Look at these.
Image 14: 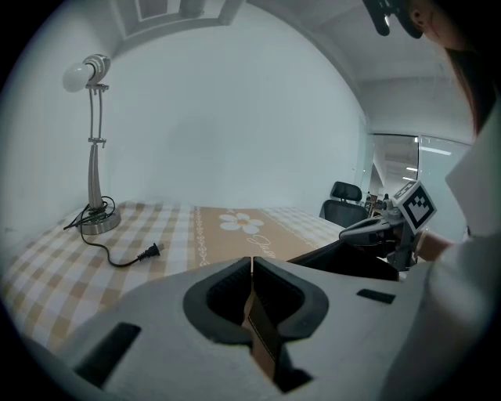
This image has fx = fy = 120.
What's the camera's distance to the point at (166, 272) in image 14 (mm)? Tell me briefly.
About 166 mm.
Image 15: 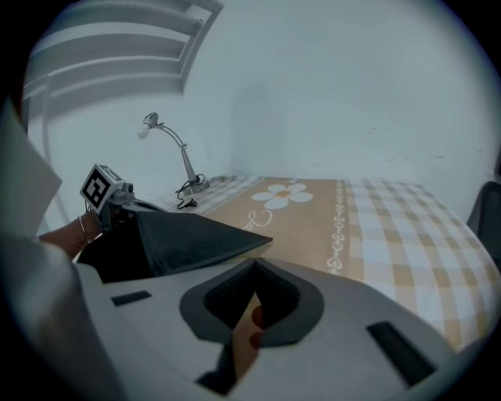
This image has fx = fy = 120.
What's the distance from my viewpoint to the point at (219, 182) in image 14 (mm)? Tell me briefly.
537 mm, roughly.
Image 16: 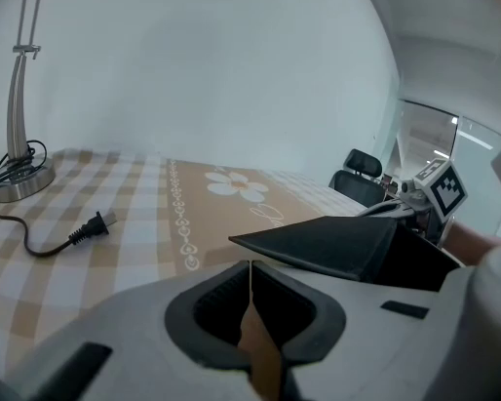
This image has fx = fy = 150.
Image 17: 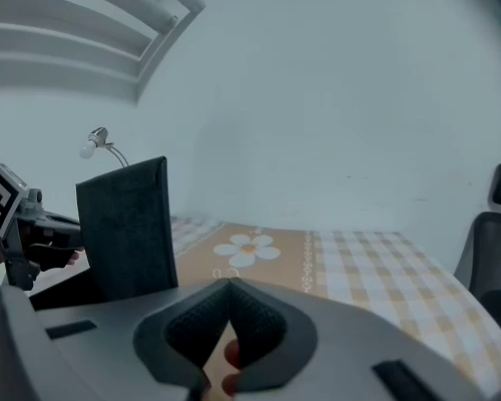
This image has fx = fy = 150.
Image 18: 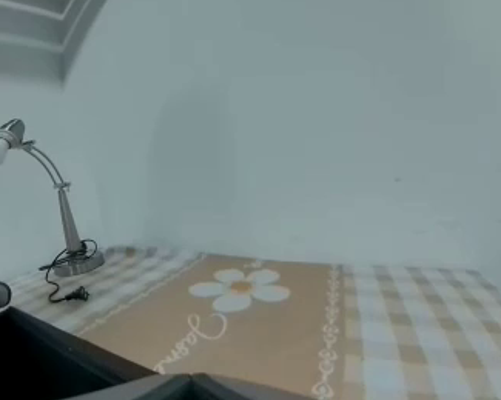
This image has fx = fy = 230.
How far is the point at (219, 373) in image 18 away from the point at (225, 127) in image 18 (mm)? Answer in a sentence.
They're about 512 mm apart.
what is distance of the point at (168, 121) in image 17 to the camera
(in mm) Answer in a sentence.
The depth is 614 mm.
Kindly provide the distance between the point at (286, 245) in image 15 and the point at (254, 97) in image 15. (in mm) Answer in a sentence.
I get 558 mm.
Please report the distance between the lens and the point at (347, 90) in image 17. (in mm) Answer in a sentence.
I'd say 388 mm.
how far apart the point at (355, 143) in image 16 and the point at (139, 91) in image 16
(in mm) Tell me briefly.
About 1368 mm, straight-line.
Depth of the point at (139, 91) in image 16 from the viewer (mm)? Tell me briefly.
269 mm.
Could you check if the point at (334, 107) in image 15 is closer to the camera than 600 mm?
yes
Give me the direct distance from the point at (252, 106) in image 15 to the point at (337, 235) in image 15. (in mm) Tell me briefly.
~554 mm
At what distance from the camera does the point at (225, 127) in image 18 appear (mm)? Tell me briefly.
Around 564 mm.
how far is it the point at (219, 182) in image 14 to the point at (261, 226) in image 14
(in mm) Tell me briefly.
About 281 mm, straight-line.
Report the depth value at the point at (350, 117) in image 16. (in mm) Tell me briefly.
Estimated at 795 mm.
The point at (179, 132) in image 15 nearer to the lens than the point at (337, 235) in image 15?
no
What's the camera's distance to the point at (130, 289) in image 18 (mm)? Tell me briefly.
Roughly 382 mm from the viewpoint.
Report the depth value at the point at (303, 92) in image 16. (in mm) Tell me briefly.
Roughly 521 mm.
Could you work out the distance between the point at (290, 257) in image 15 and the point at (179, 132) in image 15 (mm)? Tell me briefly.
Around 964 mm.
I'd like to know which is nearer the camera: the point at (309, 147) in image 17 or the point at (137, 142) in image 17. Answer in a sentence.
The point at (309, 147) in image 17 is in front.
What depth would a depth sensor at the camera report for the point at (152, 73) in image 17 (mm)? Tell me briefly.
Close to 597 mm.
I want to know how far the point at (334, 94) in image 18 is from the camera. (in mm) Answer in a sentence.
That's 492 mm.
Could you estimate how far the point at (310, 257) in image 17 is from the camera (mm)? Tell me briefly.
Depth: 344 mm.
